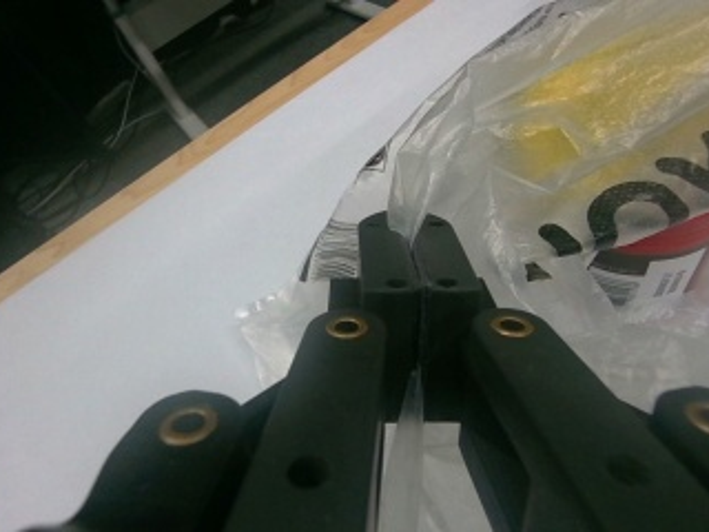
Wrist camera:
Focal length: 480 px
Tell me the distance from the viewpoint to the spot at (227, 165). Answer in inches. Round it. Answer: 14 inches
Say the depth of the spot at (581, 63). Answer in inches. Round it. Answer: 5 inches
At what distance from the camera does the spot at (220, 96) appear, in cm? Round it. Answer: 173 centimetres
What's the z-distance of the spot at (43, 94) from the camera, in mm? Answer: 1369 millimetres
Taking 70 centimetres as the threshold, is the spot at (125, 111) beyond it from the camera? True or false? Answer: true
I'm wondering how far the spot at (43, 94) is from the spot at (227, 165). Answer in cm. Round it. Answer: 134 centimetres
